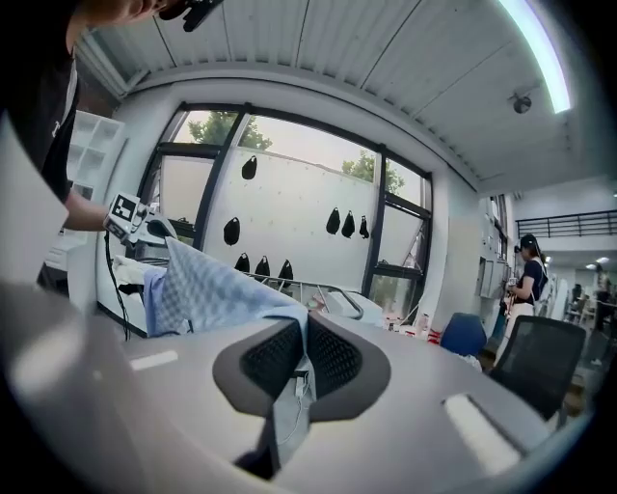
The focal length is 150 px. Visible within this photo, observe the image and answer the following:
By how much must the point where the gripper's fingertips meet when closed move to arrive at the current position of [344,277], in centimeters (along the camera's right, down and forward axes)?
(37.1, 32.9, 135.3)

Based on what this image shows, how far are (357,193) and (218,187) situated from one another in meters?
1.411

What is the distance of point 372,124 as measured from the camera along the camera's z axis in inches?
50.15

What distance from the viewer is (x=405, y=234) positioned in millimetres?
1673

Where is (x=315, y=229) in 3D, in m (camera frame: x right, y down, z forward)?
(0.062, -0.110, 1.411)

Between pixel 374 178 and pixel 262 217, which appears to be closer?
pixel 262 217

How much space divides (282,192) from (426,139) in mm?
1843

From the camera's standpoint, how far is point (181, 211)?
114.9 centimetres

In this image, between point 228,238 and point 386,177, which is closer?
point 228,238

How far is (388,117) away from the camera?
3.888 ft

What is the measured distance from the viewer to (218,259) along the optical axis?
1.228 meters

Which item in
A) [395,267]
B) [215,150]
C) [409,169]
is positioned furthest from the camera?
[409,169]

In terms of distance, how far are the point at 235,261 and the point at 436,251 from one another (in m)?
2.298

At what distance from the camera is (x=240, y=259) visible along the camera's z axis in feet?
4.111

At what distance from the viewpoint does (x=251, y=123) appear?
51.47 inches

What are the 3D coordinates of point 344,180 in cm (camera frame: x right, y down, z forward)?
(37.9, -64.0, 148.5)

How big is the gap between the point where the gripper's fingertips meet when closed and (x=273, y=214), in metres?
1.308

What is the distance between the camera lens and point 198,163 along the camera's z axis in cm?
118.5

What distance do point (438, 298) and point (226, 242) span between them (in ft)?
7.784

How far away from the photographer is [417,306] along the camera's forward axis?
60.90 inches

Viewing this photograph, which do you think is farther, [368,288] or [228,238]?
[368,288]

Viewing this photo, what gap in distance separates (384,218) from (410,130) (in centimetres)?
111.1

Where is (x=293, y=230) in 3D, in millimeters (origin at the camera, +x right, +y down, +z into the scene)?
(-149, -98, 1370)

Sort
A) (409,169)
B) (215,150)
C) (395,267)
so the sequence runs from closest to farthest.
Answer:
(215,150)
(395,267)
(409,169)

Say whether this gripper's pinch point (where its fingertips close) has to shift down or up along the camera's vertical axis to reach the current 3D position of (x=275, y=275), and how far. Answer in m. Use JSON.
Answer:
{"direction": "down", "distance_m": 0.275}

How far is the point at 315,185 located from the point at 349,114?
0.866m

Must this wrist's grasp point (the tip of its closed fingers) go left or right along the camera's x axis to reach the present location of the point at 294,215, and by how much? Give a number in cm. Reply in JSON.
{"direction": "left", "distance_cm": 13.4}
